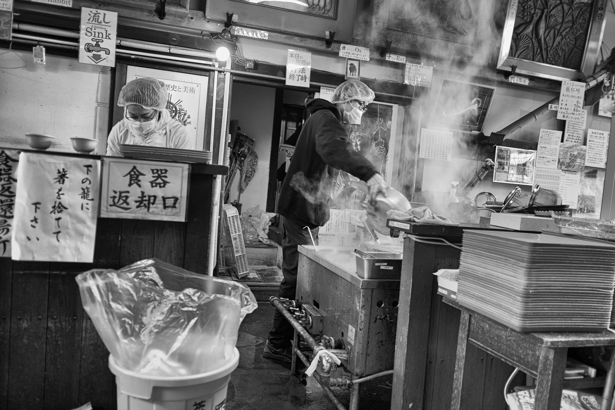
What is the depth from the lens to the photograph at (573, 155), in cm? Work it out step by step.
Edge pixels: (558, 157), (585, 157)
True span across the view ≈ 27.4 cm
Apparent span = 585 - 558 = 27 px
Focal length ≈ 460 px
Depth = focal length · true span / apparent span = 460 · 27.4 / 27 = 466.8 cm
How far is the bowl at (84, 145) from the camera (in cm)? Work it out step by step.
Edge pixels: (70, 138), (98, 141)
True span across the view ≈ 10.9 cm
Apparent span = √((98 - 70)² + (141 - 138)²) = 28 px
Depth = focal length · true span / apparent span = 460 · 10.9 / 28 = 179.1 cm
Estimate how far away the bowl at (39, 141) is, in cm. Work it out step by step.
Edge pixels: (25, 134), (54, 138)
True span across the view ≈ 13.5 cm
Apparent span = √((54 - 25)² + (138 - 134)²) = 29 px
Depth = focal length · true span / apparent span = 460 · 13.5 / 29 = 214.1 cm
